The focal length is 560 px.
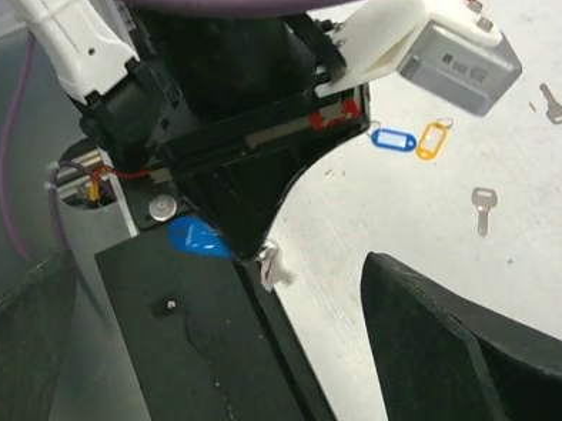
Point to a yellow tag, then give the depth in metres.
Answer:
(432, 140), 0.630 metres

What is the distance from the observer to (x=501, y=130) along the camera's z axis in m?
0.63

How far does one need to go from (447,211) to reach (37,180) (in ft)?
1.49

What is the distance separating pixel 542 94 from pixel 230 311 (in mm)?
421

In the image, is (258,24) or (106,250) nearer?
(258,24)

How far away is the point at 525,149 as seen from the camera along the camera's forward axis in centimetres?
62.2

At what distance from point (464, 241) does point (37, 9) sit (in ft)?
1.49

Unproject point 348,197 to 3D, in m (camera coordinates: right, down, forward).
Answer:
(0.071, -0.014, 0.606)

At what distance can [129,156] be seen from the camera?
1.893ft

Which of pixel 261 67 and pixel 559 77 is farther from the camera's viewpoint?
pixel 559 77

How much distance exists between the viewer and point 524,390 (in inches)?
2.89

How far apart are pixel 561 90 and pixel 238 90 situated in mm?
538

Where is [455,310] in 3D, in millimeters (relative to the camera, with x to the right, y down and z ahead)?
(31, 18, 104)

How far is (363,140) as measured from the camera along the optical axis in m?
0.63

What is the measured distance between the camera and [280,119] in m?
0.23

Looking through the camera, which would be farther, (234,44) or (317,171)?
(317,171)

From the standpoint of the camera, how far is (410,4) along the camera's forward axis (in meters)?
0.21

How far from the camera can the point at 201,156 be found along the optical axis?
0.837 ft
